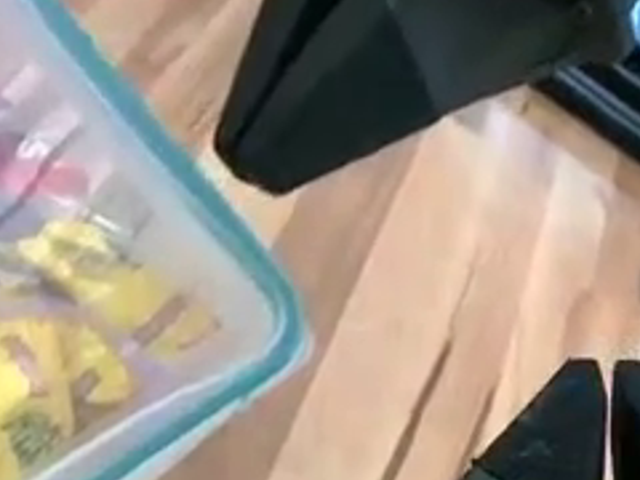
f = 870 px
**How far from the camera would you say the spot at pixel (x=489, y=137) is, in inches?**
Close to 21.5 inches.

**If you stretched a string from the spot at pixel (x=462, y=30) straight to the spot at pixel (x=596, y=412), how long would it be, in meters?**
Close to 0.103 meters.

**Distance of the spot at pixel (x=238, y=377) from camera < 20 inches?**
Yes.

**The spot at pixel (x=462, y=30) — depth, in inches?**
Close to 6.7 inches.

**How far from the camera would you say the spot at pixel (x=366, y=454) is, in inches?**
Approximately 15.3 inches.

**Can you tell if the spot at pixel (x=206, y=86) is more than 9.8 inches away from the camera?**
Yes.

